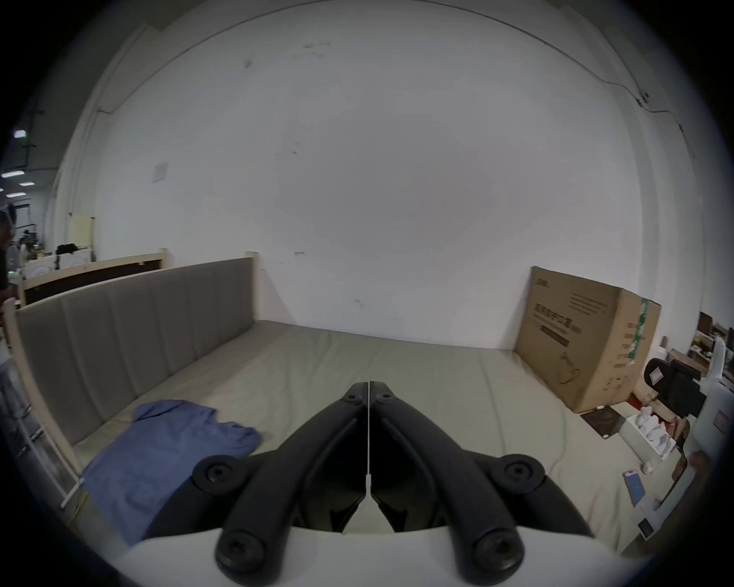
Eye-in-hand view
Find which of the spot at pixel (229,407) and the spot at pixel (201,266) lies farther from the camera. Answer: the spot at pixel (201,266)
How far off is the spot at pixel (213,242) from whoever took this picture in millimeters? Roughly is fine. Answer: 1112 mm
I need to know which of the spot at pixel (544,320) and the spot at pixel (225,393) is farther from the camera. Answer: the spot at pixel (544,320)
